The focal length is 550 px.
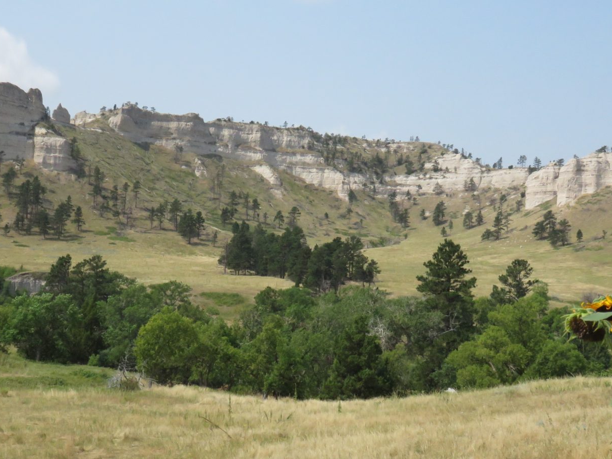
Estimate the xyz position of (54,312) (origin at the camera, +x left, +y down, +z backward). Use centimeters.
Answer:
(2318, 771, -4962)

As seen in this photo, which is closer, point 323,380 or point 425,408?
point 425,408

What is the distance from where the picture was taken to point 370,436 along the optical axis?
466 inches

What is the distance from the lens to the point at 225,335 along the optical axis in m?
49.3

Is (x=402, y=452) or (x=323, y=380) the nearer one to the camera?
(x=402, y=452)

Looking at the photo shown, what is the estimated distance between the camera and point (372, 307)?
54204 millimetres

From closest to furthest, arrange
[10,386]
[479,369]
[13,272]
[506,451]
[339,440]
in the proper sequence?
[506,451] < [339,440] < [10,386] < [479,369] < [13,272]

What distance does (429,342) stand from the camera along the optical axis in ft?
155

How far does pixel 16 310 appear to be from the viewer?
48673 millimetres

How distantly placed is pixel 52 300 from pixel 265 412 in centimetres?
4358

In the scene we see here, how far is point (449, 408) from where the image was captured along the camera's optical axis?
55.0 ft

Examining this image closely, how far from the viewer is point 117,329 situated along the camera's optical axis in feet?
163

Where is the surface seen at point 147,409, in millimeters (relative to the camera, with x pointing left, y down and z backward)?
(6020, 6830, -20575)

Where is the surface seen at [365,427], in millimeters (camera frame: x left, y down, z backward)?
(-1462, 4934, -13800)

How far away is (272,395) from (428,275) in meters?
17.8

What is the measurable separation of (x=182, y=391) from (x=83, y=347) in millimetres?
26411

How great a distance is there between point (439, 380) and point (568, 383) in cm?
2125

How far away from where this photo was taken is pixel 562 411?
13.9 meters

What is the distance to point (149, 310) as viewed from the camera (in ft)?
170

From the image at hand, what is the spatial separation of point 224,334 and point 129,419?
32190 mm

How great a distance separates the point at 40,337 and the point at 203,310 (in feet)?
54.5

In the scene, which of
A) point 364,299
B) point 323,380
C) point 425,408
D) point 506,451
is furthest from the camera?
point 364,299
